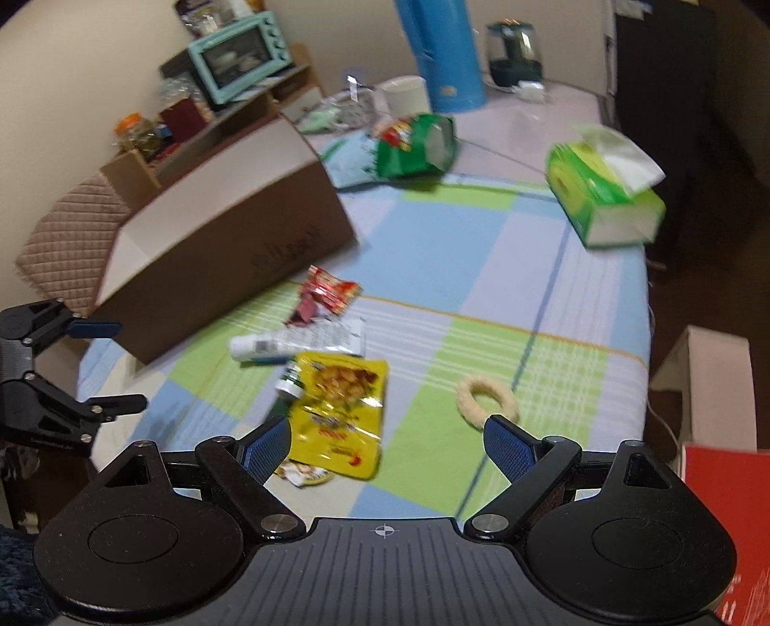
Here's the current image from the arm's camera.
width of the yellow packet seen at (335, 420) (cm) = 7.7
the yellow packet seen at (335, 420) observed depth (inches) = 11.2
